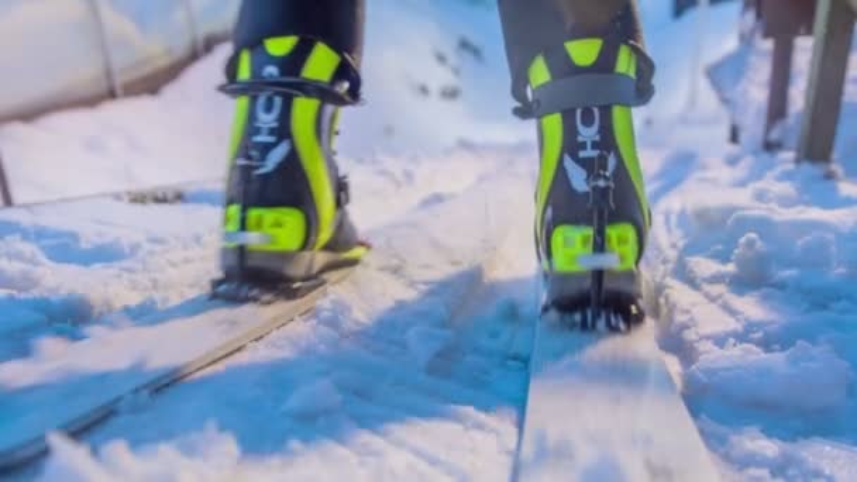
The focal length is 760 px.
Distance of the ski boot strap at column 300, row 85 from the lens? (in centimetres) 82.3 cm
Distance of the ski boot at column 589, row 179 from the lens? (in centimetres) 74.1 cm
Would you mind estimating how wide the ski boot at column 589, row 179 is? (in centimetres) 10.0 cm
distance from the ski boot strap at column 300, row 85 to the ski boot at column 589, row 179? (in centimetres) 32.5 cm
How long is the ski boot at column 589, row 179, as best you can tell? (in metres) 0.285 m
